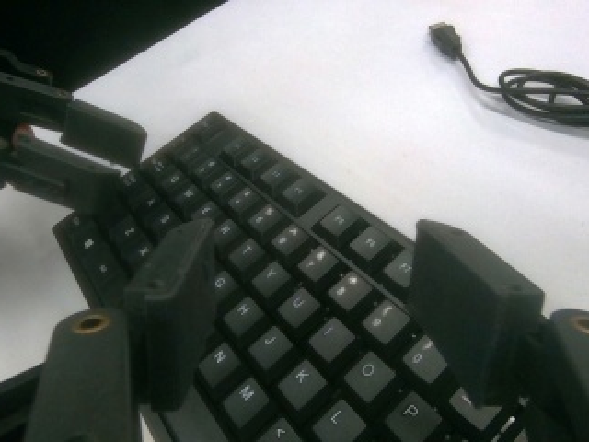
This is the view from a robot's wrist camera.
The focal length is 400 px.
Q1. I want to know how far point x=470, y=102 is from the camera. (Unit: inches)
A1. 9.8 inches

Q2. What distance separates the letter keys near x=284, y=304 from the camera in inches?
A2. 6.4 inches

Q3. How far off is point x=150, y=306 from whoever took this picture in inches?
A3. 2.5 inches

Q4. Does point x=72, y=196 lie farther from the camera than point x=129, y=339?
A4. yes

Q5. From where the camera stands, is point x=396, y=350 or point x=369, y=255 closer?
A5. point x=396, y=350

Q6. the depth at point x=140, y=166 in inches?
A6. 9.9 inches

